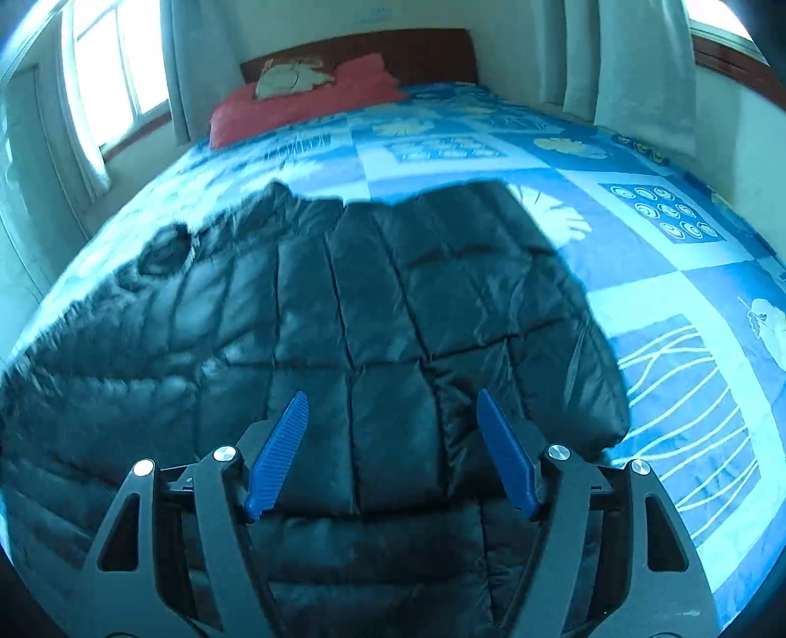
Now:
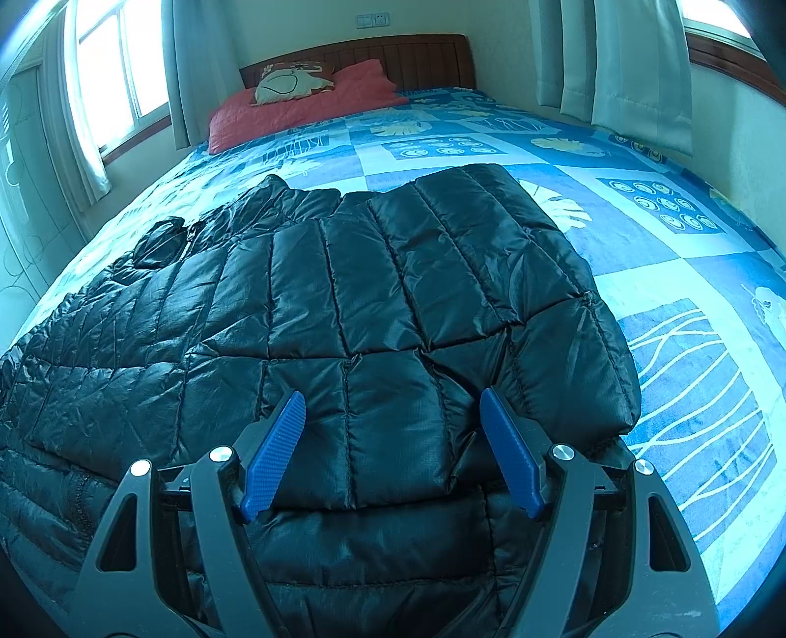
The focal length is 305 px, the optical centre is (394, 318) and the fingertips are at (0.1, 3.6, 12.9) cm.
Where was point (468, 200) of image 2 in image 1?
[472, 221]
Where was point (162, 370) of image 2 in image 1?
[176, 384]
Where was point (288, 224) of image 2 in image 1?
[292, 234]
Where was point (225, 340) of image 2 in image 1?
[234, 352]
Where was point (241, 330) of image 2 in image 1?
[249, 342]
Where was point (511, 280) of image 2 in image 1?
[512, 299]
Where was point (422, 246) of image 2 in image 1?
[426, 264]
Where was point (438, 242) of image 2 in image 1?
[441, 260]
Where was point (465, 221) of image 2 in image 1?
[468, 241]
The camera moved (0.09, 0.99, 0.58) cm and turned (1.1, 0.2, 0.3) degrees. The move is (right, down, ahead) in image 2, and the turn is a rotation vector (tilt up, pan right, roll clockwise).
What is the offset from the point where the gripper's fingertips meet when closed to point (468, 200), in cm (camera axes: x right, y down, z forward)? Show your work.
Same point in image 1: (472, 221)
Lens distortion: too large to triangulate
Depth: about 18.1 cm
Right of the camera: about 4.7 cm
Down from the camera: about -7.6 cm
From the fingertips = (right, down, depth) - fingertips = (4.7, -7.6, 18.1) - (0.1, 3.6, 12.9) = (4.6, -11.2, 5.2) cm
Between the fingers? no
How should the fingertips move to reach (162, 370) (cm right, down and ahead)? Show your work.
Same point in image 1: (176, 384)
Lens distortion: too large to triangulate
Depth: about 13.3 cm
Right of the camera: about -13.1 cm
Down from the camera: about 2.9 cm
From the fingertips = (right, down, depth) - fingertips = (-13.1, 2.9, 13.3) - (0.1, 3.6, 12.9) = (-13.2, -0.7, 0.4) cm
Between the fingers? no
